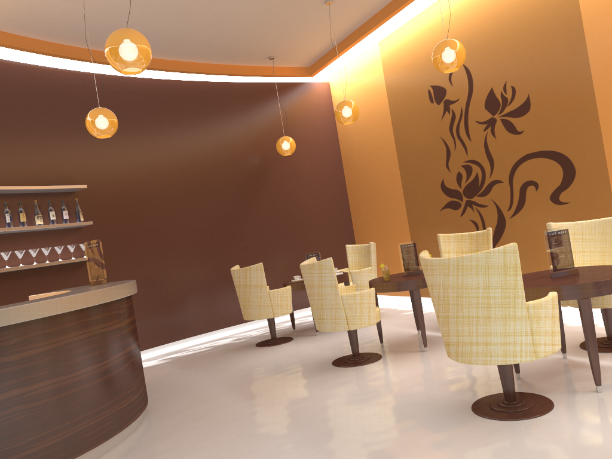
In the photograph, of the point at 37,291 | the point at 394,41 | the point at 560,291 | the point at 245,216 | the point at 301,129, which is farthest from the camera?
the point at 301,129

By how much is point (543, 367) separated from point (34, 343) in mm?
3473

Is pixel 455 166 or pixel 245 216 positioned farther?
pixel 245 216

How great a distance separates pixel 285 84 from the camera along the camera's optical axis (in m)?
8.73

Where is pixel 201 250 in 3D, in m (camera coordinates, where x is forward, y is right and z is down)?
(7.68, -1.52, 0.31)

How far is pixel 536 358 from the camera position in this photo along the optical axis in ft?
9.65

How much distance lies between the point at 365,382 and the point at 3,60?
538 centimetres

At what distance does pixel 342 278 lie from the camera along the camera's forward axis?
6714mm

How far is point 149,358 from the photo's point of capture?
6.89 meters

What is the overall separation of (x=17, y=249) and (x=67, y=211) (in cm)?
77

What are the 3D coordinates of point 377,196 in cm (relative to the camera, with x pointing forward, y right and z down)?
(832, 112, -52)

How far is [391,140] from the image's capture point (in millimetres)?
7814

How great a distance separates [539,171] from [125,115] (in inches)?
207

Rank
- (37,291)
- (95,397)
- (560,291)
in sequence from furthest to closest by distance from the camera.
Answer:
(37,291) > (95,397) > (560,291)

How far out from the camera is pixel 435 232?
7232 millimetres

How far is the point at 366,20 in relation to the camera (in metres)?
7.20

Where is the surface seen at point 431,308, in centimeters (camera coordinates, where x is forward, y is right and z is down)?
(719, 170, 107)

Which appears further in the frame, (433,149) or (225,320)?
(225,320)

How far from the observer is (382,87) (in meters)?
7.83

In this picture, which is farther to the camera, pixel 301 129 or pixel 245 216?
pixel 301 129

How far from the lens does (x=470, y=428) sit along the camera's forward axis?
119 inches

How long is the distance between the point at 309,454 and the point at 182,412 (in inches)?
62.6

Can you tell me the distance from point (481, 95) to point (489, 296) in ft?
12.9
